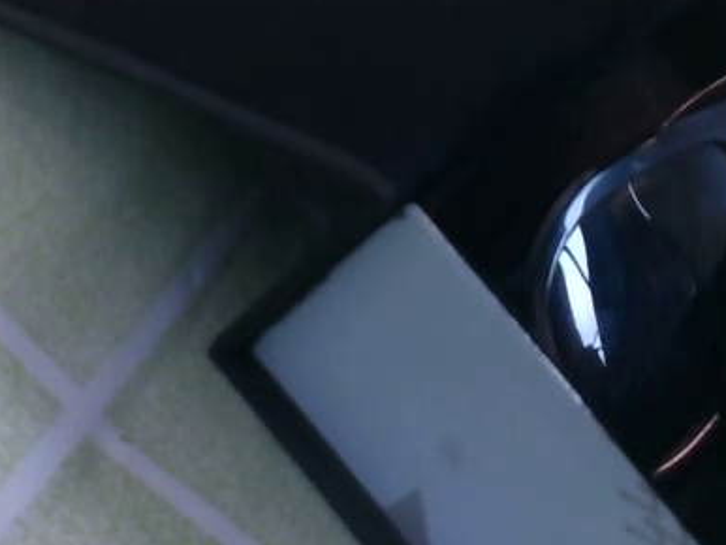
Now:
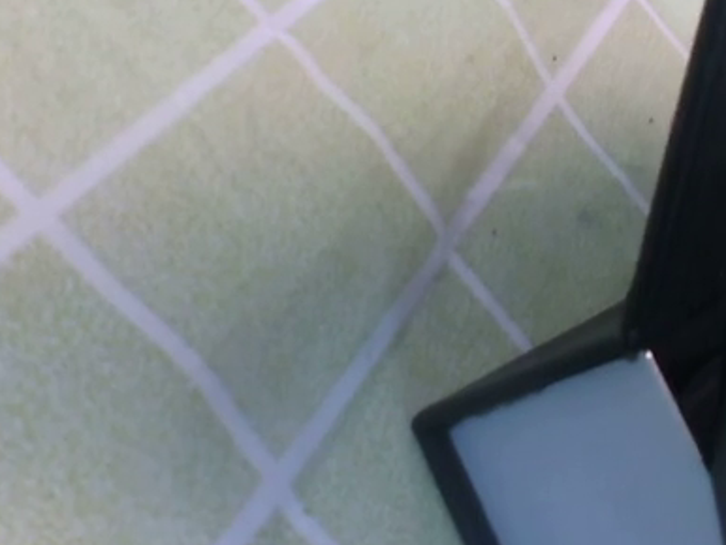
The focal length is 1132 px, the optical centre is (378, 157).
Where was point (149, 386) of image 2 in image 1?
out of view
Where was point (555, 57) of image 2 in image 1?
out of view
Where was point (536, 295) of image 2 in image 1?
hidden
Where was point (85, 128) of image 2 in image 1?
out of view
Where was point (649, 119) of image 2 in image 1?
hidden
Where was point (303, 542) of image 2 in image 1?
[120, 468]
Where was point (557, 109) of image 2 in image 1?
hidden
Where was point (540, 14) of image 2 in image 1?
out of view
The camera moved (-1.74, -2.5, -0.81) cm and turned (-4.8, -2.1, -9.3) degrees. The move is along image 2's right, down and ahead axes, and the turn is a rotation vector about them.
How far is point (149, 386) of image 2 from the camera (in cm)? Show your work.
Match in image 1: out of view, so can't triangulate
Depth by eye ≈ 12.0 cm
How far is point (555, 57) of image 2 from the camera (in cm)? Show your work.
Match in image 1: out of view, so can't triangulate
Depth by eye ≈ 20.0 cm
